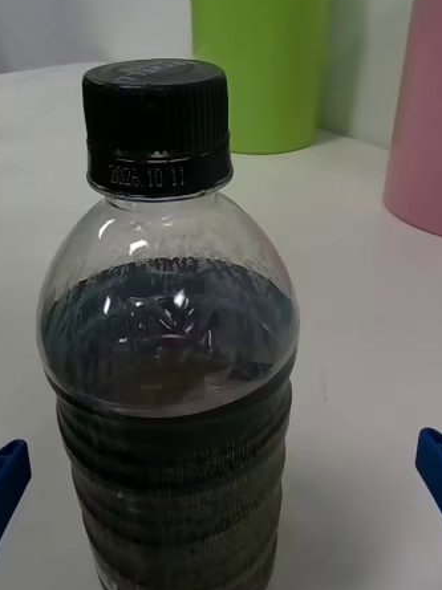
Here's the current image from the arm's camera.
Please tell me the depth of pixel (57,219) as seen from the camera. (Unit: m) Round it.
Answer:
Around 0.46 meters.
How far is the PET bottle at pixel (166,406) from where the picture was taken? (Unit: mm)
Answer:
It's roughly 114 millimeters from the lens.
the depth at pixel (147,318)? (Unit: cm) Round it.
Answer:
Approximately 11 centimeters.
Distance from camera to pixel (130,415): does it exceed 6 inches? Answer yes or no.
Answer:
No.
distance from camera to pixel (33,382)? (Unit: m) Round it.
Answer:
0.29 meters or so.
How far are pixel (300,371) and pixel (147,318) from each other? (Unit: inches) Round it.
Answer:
Approximately 8 inches.
